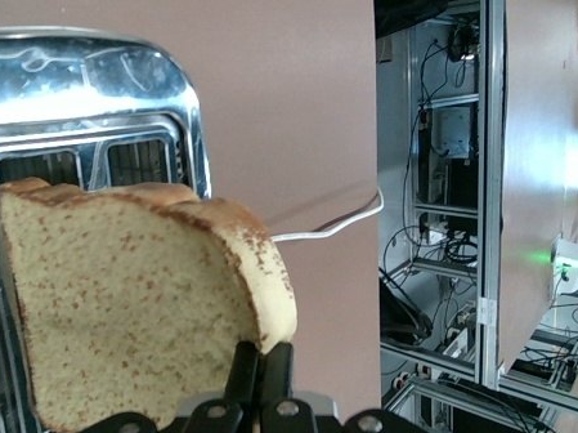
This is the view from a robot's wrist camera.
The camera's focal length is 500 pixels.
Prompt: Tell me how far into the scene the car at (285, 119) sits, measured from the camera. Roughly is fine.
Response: not in frame

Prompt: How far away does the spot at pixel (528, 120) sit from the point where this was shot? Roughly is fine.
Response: approx. 54 inches

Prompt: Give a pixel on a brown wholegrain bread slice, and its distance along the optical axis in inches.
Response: (131, 308), 7 inches

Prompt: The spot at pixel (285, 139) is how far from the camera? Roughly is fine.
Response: approx. 24 inches

